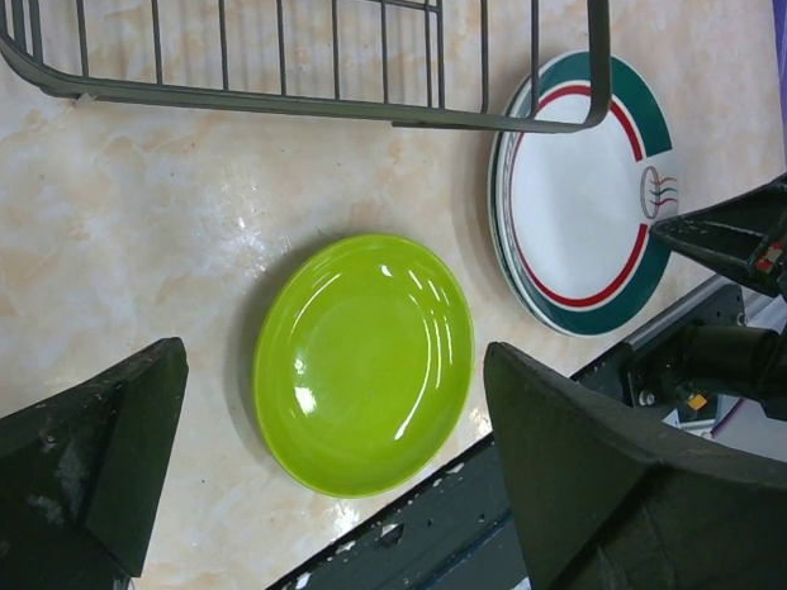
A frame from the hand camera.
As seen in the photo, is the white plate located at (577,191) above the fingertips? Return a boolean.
True.
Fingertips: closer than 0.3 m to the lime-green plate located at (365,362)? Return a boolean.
True
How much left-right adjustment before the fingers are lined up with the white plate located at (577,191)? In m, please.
0.181 m right, roughly.
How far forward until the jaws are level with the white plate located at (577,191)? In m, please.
0.232 m forward.
